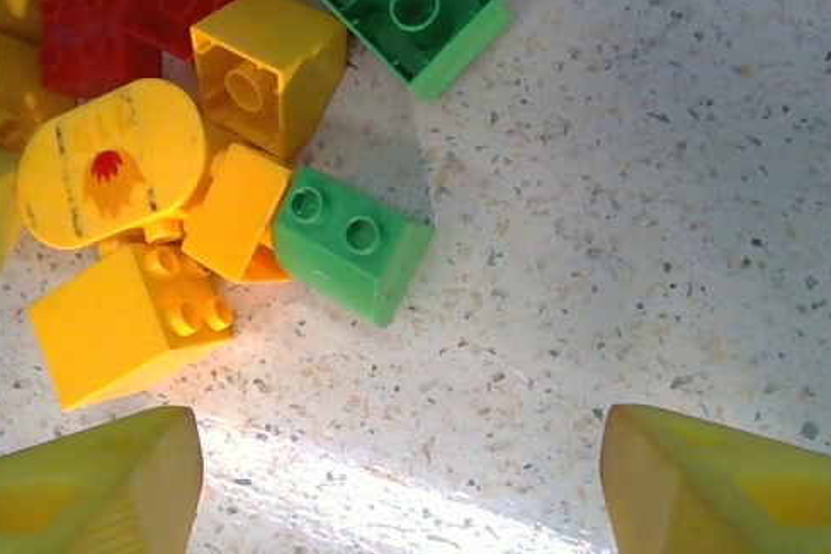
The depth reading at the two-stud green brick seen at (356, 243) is 15.9 cm.
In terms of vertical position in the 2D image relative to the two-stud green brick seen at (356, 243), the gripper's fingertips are further down.
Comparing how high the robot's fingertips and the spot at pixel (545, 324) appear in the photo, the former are lower.
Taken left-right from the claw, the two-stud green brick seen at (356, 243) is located 1.0 cm left.
